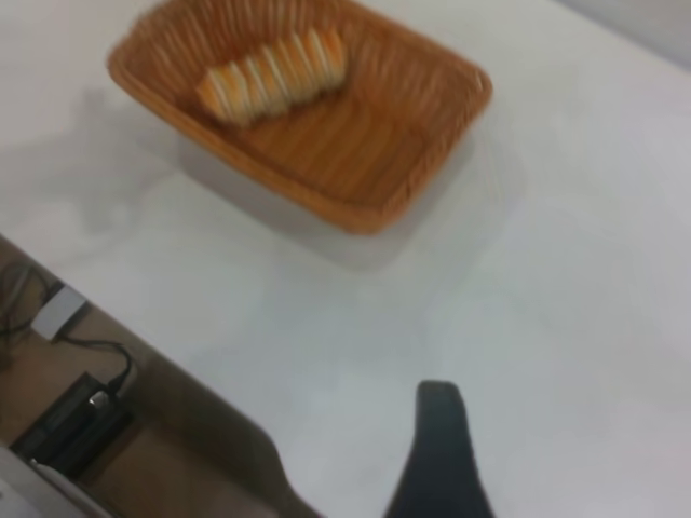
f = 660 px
How far into the scene is the brown floor @ (162, 453), counting from the camera?
about 1287 millimetres
900 millimetres: is the dark box @ (71, 416) farther than that from the camera? Yes or no?
yes
Kindly provide the distance between the brown floor @ (162, 453) and the dark box @ (71, 416).
about 185 millimetres
how about the spot at pixel (506, 412), is it farther than 300 millimetres from the camera
Yes or no?
yes
For this photo, is the spot at pixel (376, 214) or the spot at pixel (635, 291) closer to the camera?
the spot at pixel (376, 214)
Which has the larger distance to the camera, the spot at pixel (140, 28) or the spot at pixel (22, 73)?
the spot at pixel (22, 73)
